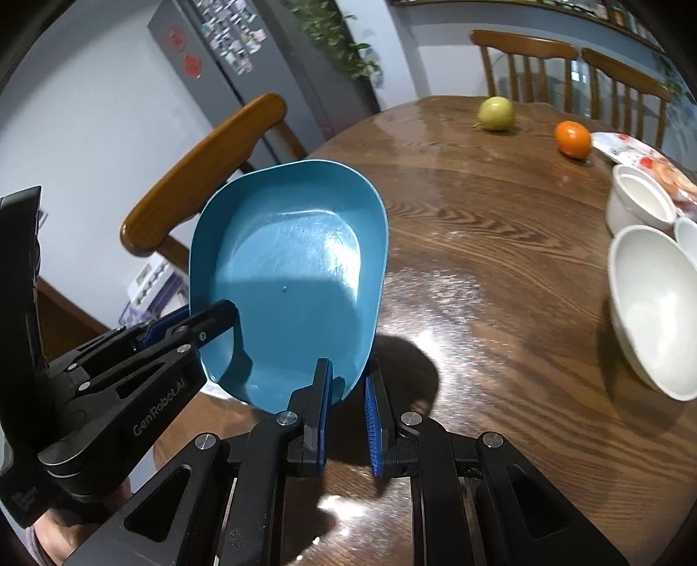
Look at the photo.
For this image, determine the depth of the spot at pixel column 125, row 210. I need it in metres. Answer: around 1.114 m
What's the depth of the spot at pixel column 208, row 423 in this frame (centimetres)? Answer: around 22.3 cm
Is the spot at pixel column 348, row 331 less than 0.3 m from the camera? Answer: yes
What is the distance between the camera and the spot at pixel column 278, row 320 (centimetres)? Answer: around 15.4 cm
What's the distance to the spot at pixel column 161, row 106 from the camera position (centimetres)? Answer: around 100.1 cm
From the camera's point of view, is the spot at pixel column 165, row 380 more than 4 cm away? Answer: yes
